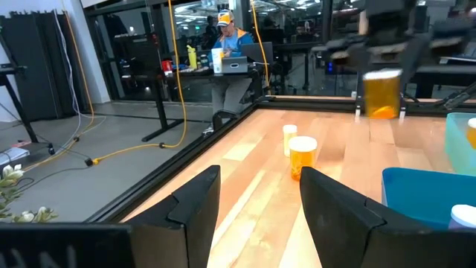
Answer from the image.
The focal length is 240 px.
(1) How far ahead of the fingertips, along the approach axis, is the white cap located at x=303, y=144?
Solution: 26.6 cm
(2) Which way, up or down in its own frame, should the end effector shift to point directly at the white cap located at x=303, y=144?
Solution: down
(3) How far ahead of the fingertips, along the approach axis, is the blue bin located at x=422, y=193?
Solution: 15.6 cm
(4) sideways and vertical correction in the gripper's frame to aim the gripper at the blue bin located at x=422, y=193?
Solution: right by 21.3 cm, down by 11.0 cm
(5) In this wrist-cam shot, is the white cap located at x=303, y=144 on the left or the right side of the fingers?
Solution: right
